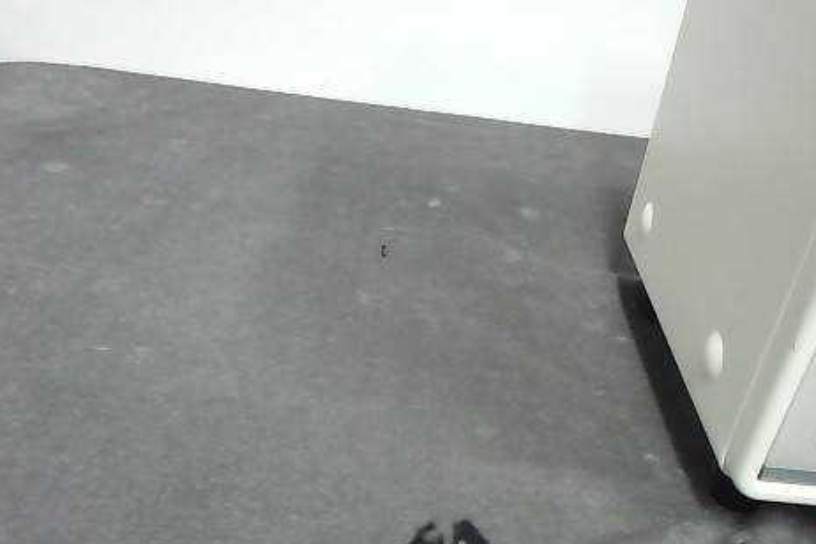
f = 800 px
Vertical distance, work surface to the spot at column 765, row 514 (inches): 0
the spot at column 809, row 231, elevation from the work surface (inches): 5
